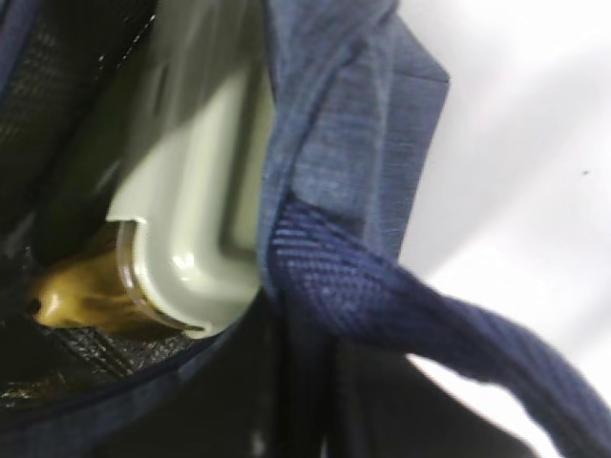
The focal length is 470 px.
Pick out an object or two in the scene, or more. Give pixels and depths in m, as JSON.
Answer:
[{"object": "yellow-orange pear", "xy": [75, 287], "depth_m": 0.182}]

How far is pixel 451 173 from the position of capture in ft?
0.78

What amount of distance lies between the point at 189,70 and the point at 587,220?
18.6 centimetres

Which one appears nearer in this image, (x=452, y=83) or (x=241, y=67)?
(x=241, y=67)

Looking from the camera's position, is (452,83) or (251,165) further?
(452,83)

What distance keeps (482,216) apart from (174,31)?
16.2 centimetres

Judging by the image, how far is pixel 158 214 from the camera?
0.498 ft

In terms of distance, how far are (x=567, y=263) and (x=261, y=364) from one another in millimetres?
190

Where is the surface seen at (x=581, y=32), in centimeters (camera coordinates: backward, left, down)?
(-22.4, -13.0, -8.5)

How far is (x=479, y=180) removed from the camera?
0.23 metres

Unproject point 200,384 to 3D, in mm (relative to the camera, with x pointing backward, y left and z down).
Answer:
(-74, 17, 27)

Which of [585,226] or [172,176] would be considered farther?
[585,226]

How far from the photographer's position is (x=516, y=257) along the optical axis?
8.86 inches

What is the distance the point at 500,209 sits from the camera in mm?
229

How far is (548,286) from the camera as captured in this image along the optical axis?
0.722 ft

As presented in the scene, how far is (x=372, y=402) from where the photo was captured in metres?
0.07

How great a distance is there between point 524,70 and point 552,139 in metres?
0.04

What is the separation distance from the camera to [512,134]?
229 mm
